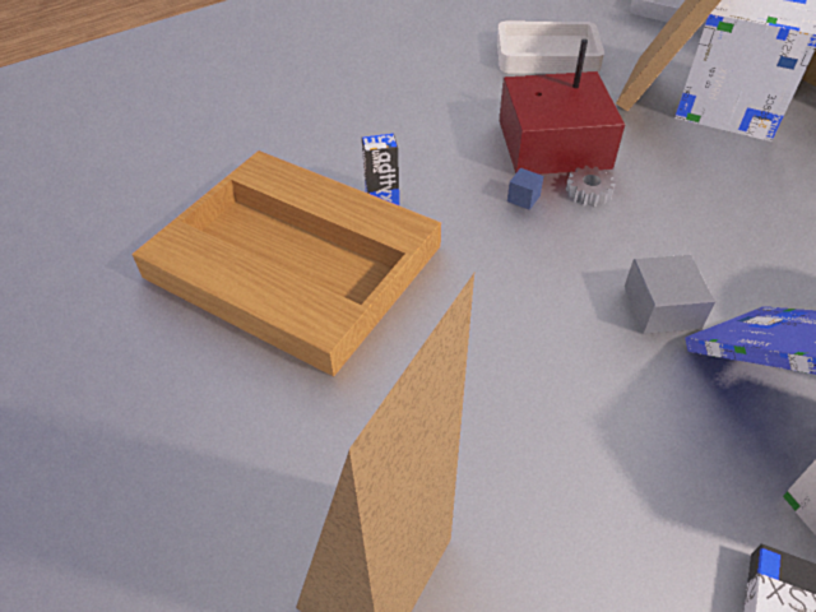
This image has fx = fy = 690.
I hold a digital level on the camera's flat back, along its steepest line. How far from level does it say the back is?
41°
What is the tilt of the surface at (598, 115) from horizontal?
0°
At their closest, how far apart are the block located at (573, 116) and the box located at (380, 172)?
9.4 cm
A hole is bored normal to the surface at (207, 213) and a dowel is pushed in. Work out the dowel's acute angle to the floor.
0°
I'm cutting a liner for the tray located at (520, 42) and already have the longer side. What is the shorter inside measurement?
5.2 cm
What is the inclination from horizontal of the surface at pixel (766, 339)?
43°
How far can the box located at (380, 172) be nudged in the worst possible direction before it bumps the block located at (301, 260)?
0.6 cm
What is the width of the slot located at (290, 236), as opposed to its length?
5.2 cm
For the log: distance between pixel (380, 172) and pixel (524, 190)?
10.4 cm
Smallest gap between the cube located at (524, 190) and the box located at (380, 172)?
8.0 cm
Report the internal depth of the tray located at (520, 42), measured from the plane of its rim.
1.1 cm
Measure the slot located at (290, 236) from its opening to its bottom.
2.0 cm
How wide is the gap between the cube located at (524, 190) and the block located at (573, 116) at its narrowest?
1.4 cm
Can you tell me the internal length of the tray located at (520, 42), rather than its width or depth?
8.1 cm
